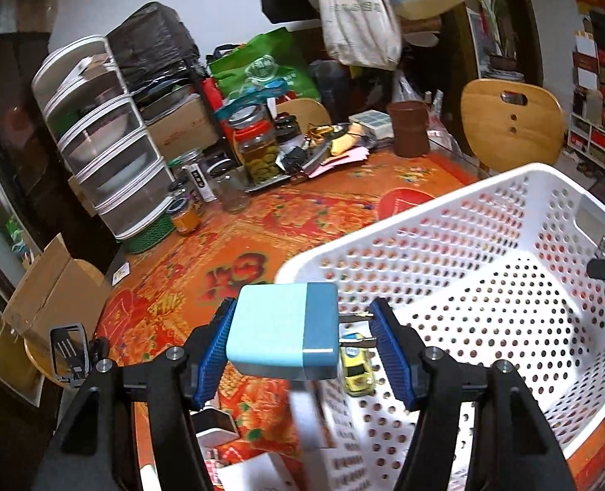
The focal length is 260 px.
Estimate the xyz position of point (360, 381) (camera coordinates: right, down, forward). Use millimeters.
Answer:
(52, 123, 205)

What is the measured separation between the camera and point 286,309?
10.0cm

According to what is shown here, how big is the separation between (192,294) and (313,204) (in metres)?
0.278

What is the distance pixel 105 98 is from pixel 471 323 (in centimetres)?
81.1

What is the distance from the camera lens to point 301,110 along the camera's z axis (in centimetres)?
93.8

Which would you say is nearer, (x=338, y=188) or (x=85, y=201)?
(x=338, y=188)

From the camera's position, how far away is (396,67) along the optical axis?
671mm

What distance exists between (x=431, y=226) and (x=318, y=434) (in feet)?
0.603

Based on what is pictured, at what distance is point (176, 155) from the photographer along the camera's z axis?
890mm

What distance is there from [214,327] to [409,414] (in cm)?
19.6

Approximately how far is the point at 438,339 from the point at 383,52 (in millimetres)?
761

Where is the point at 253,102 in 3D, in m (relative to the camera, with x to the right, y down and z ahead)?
(-0.202, -0.589, 0.934)

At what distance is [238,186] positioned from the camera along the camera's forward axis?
0.555 metres

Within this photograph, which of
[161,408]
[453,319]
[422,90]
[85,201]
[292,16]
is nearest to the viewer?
[161,408]

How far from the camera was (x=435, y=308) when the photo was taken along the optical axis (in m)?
0.251

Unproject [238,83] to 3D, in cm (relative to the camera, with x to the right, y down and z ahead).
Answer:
(-26.6, -66.7, 89.0)

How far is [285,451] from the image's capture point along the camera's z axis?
0.194 meters

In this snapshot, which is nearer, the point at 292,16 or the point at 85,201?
the point at 292,16

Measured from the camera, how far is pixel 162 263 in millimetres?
520

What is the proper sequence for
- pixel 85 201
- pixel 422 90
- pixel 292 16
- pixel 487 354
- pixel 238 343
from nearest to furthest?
pixel 238 343 → pixel 487 354 → pixel 292 16 → pixel 422 90 → pixel 85 201

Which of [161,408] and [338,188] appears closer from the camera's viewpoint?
[161,408]

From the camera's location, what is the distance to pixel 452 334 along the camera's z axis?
0.217 metres

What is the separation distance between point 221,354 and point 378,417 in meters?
0.182
